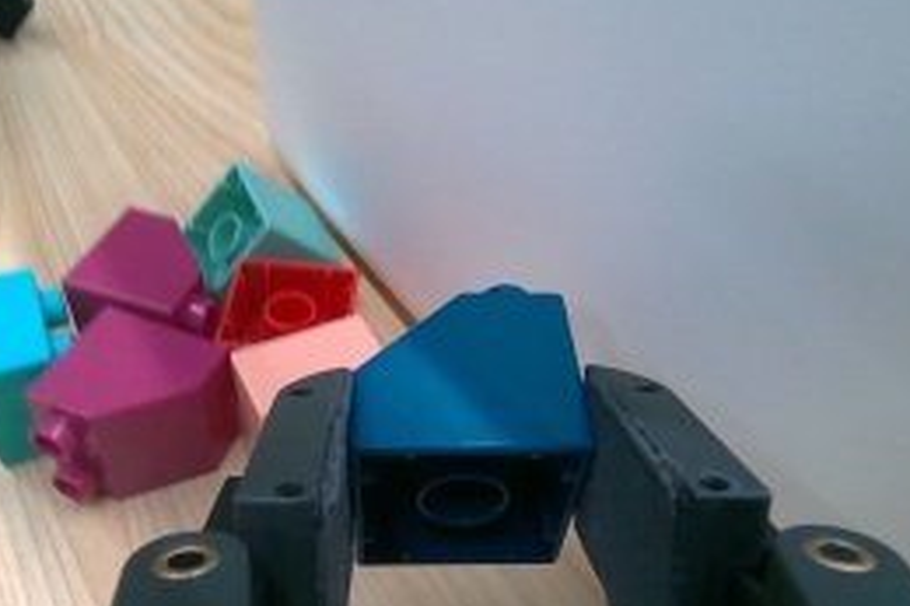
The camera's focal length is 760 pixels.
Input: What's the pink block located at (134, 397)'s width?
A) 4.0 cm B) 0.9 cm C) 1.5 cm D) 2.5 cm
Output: A)
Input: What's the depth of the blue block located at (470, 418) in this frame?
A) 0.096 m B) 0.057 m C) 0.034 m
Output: A)
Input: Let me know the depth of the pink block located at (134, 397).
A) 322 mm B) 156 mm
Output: B)
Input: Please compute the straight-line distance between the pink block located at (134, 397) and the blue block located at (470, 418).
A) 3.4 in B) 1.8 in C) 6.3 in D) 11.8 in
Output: A)
